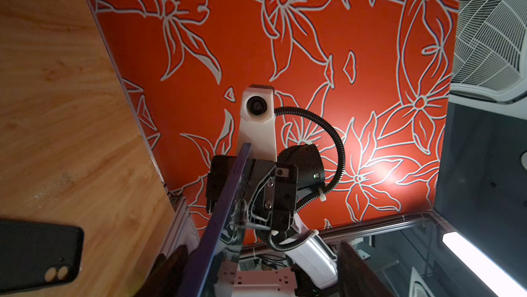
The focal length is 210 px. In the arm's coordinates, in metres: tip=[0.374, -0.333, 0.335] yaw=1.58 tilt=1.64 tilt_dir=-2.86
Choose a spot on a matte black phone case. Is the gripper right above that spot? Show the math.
Matte black phone case: pixel (22, 249)
Going straight down, the gripper lands at: (216, 266)
Offset right in the image ≈ 0.034 m (measured parallel to the ground, though from here the point appears left of the landing spot)
Offset up in the image ≈ 0.153 m
Image right, in the arm's axes = (cos(yaw), sin(yaw)) = (cos(1.58), sin(1.58)) = (-0.009, 1.000)
Image up, in the arm's axes = (-sin(yaw), cos(yaw)) = (-1.000, -0.009)
Move = offset right × image right + offset up × image up = 0.034 × (-0.009, 1.000) + 0.153 × (-1.000, -0.009) = (-0.153, 0.033) m
Goal = tip + move = (0.374, -0.333) + (-0.153, 0.033) = (0.221, -0.300) m
Distance to move = √((-0.153)² + 0.033²) = 0.157 m
Lined up (within 0.02 m)? 0.157 ≥ 0.02, so no
